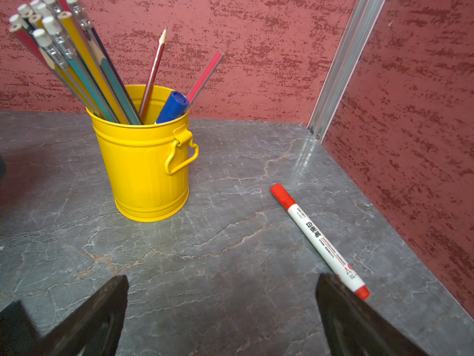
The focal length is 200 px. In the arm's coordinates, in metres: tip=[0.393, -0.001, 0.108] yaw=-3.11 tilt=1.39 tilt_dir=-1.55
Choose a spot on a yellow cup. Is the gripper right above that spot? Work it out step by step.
Yellow cup: at (144, 151)
Where the gripper would land: (211, 353)
Gap right in the image ~ -0.068 m
Gap up in the image ~ 0.105 m
Image right, in the arm's axes = (cos(yaw), sin(yaw)) = (cos(-3.11), sin(-3.11)) = (-1.000, -0.032)
Image up, in the arm's axes = (-sin(yaw), cos(yaw)) = (0.032, -1.000)
Move = gap right * image right + gap up * image up = -0.068 * (-1.000, -0.032) + 0.105 * (0.032, -1.000) = (0.071, -0.103) m
Goal = tip + move = (0.393, -0.001) + (0.071, -0.103) = (0.464, -0.104) m
Length of the move = sqrt(0.071**2 + (-0.103)**2) = 0.125 m
Lined up (within 0.02 m)? 0.125 >= 0.02, so no
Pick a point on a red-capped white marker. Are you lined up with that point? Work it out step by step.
Red-capped white marker: at (330, 254)
Where the gripper would land: (211, 353)
Gap right in the image ~ 0.121 m
Gap up in the image ~ 0.076 m
Image right, in the arm's axes = (cos(yaw), sin(yaw)) = (cos(-3.11), sin(-3.11)) = (-1.000, -0.032)
Image up, in the arm's axes = (-sin(yaw), cos(yaw)) = (0.032, -1.000)
Move = gap right * image right + gap up * image up = 0.121 * (-1.000, -0.032) + 0.076 * (0.032, -1.000) = (-0.119, -0.080) m
Goal = tip + move = (0.393, -0.001) + (-0.119, -0.080) = (0.274, -0.081) m
Length of the move = sqrt((-0.119)**2 + (-0.080)**2) = 0.143 m
Lined up (within 0.02 m)? 0.143 >= 0.02, so no
